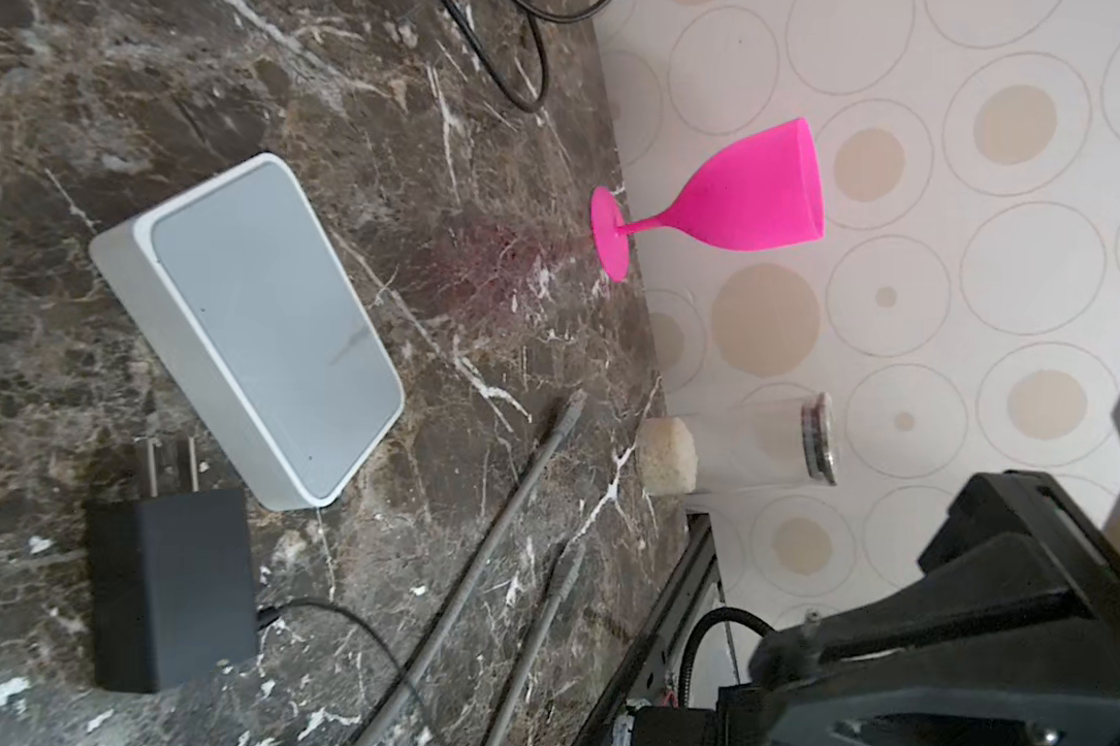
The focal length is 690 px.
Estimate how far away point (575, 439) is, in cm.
48.0
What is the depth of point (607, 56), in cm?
69.2
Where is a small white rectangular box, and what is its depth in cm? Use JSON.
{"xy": [225, 274], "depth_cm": 21.9}
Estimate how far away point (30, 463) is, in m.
0.18
